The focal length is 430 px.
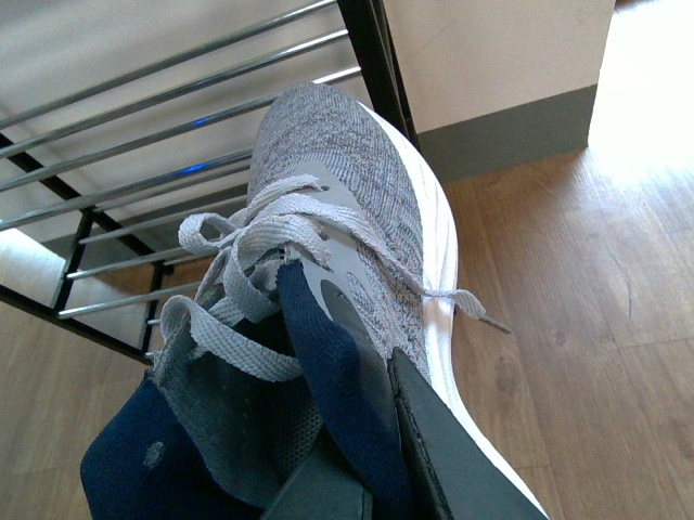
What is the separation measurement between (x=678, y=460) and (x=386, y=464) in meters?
0.560

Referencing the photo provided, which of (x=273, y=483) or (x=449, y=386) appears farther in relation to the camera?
(x=449, y=386)

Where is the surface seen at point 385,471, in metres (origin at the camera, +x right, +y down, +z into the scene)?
(0.006, 0.031, 0.064)

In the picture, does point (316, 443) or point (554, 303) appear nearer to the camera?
point (316, 443)

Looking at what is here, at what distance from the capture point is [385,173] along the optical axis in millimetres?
167

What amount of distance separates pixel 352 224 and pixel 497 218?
593 mm

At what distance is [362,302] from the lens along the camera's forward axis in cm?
10.5

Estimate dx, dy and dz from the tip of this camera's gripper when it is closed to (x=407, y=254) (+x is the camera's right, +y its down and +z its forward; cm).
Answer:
(1.2, -2.6, 4.7)

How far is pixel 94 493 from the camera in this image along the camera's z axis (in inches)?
3.26

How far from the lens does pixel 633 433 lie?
1.586 feet

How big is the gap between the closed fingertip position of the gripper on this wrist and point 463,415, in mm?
50

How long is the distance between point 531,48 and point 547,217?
0.246 metres

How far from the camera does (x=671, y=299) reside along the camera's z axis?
53.3 cm

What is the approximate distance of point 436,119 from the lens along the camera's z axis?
0.565m

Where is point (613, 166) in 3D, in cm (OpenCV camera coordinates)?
(39.6, -14.8, 63.8)

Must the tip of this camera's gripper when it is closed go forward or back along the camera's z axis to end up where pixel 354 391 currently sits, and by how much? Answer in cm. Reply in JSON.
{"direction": "back", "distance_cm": 3.2}

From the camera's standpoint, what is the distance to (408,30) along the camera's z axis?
461 millimetres

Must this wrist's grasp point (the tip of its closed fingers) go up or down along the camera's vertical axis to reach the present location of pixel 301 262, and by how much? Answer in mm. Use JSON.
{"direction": "up", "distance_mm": 23}

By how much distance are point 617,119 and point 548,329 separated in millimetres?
369

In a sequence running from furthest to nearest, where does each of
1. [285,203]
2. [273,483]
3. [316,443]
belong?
1. [285,203]
2. [273,483]
3. [316,443]

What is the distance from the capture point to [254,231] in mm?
97

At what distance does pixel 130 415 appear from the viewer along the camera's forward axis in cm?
8.6

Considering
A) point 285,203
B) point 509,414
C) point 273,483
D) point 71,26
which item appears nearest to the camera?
point 273,483

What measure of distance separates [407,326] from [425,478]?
70mm

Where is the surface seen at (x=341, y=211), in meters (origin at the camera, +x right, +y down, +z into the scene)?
(-0.002, -0.015, 0.126)

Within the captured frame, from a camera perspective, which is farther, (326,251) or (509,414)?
(509,414)

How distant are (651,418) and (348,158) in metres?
0.514
